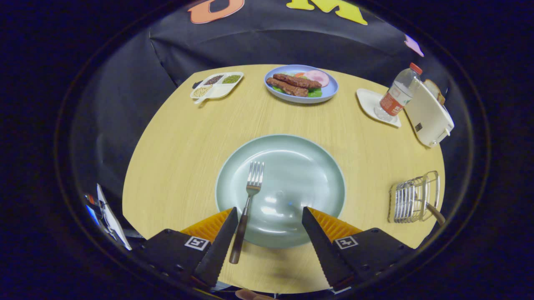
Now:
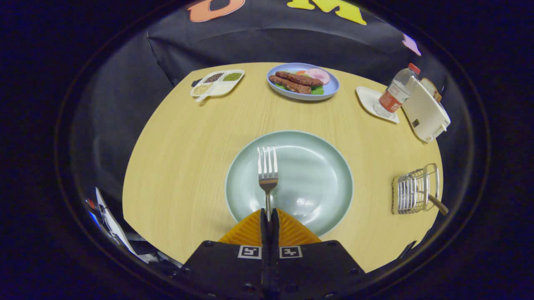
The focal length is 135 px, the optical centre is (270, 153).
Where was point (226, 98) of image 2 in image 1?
[224, 100]
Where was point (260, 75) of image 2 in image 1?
[258, 77]
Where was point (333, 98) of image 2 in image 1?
[332, 101]
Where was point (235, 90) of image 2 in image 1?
[233, 93]
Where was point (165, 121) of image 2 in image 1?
[165, 122]
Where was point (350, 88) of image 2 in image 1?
[350, 90]
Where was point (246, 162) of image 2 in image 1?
[238, 164]
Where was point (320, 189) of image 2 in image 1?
[310, 195]
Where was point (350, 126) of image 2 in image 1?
[348, 130]
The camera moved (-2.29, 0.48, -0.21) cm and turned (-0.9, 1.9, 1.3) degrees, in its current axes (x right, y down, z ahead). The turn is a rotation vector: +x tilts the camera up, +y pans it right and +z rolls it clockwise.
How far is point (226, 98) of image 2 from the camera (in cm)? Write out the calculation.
Match in image 1: (224, 100)
Lens distortion: too large to triangulate
Depth by eye ≈ 33.0 cm
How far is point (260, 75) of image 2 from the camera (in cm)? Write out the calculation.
Match in image 1: (258, 77)
Lens distortion: too large to triangulate
Depth by eye ≈ 38.1 cm
